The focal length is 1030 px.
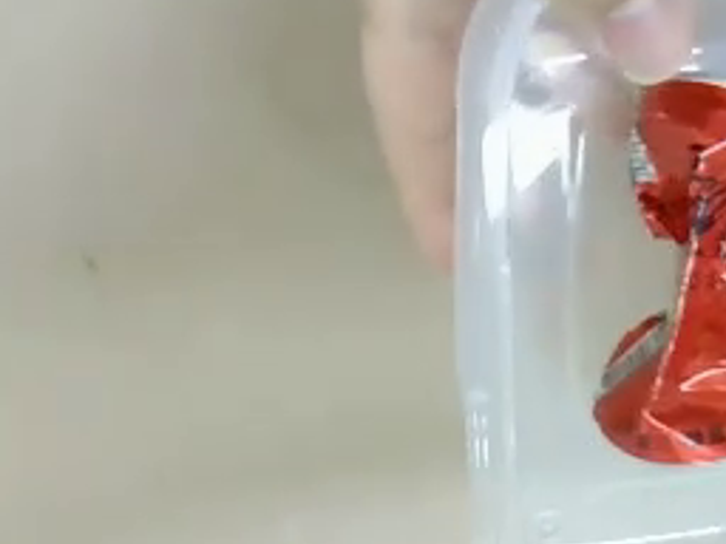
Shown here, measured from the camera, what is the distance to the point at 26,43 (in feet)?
1.209

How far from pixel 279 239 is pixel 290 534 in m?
0.121

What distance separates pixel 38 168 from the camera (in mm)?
378

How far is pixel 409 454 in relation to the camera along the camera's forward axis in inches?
16.18

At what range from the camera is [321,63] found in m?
0.379

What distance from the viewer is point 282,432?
405 mm

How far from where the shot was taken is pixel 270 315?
396mm

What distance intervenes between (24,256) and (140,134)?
0.212ft

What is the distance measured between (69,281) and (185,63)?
93 mm

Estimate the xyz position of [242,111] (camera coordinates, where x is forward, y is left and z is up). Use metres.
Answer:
(0.380, 0.046, 0.059)

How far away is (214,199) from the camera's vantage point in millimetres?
385

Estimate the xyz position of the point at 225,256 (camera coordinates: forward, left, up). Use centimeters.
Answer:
(39.0, 5.3, 0.6)

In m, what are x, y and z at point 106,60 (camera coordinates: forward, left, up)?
(0.372, 0.097, 0.078)

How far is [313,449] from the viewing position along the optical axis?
0.407 m

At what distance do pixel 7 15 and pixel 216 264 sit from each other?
0.411 ft

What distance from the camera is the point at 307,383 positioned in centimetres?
40.2
